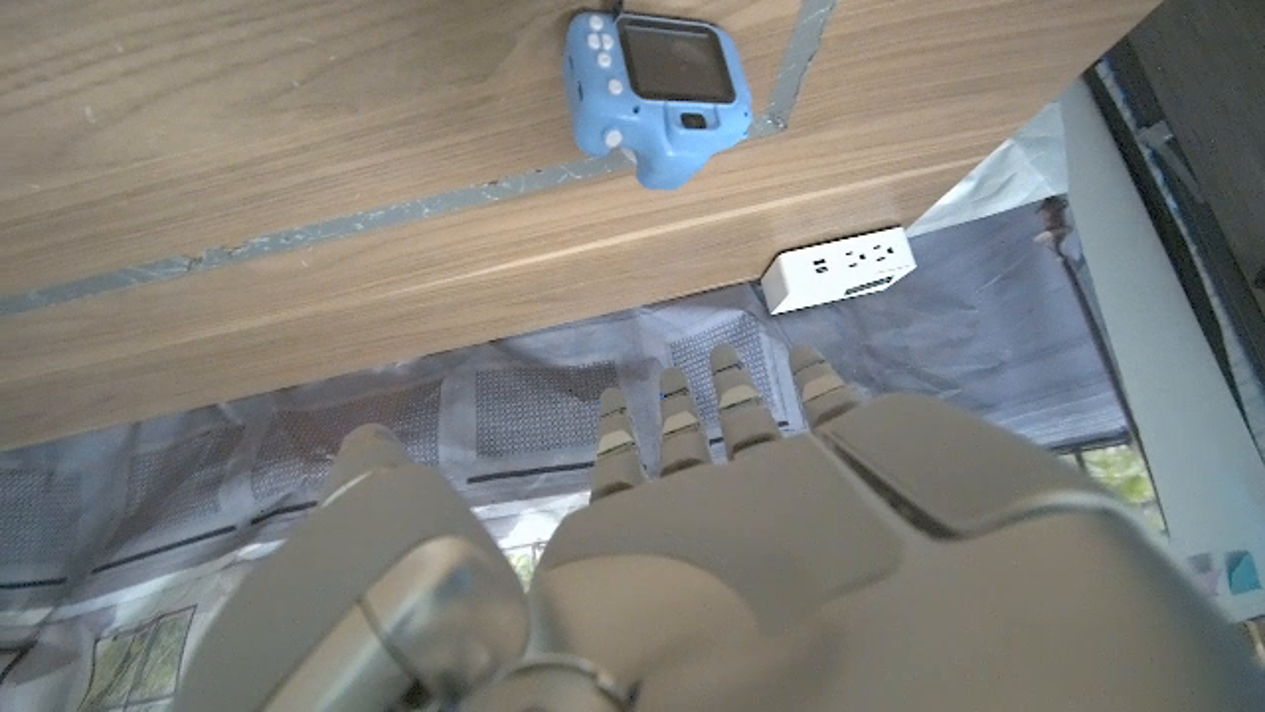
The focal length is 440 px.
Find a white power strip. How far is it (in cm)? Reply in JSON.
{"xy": [841, 269], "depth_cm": 46.9}
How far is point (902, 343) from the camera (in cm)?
51.2
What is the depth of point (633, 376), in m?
0.543
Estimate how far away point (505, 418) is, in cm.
49.9
